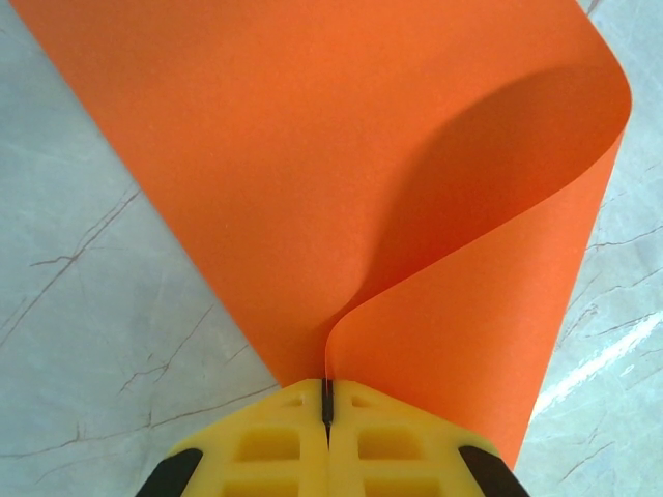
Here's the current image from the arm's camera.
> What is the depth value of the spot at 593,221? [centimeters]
10.0 cm
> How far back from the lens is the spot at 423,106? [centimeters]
8.6 cm
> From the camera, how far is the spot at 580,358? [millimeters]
107 mm
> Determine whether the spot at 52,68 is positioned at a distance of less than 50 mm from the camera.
No
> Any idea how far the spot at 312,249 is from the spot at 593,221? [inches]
2.8 in
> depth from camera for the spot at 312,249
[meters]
0.087 m
